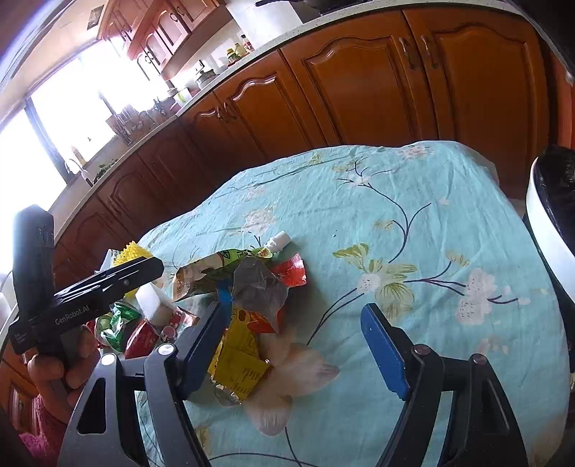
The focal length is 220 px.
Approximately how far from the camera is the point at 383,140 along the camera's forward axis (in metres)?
0.697

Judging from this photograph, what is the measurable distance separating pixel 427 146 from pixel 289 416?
34.3cm

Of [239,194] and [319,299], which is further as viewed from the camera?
[239,194]

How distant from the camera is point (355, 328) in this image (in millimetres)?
145

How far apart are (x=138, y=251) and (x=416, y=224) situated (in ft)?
1.428

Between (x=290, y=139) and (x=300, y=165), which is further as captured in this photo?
(x=290, y=139)

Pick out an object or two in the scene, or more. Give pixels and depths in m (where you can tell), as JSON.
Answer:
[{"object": "yellow wrapper", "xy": [240, 355], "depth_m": 0.134}, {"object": "clear crumpled wrapper", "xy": [259, 287]}]

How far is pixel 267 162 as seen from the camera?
1114 millimetres

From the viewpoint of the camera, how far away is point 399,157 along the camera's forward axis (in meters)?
0.255

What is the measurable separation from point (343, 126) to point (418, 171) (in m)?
0.636

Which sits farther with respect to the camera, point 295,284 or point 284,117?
point 284,117

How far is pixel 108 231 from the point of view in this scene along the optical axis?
944mm

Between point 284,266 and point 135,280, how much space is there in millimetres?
137

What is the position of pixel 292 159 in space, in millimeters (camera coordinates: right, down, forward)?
(0, -227, 547)

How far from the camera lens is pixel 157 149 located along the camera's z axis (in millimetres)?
1089

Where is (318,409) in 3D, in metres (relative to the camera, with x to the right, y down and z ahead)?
(0.017, 0.107, 0.115)

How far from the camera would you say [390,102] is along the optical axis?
22.14 inches

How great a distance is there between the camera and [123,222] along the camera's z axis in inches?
39.70
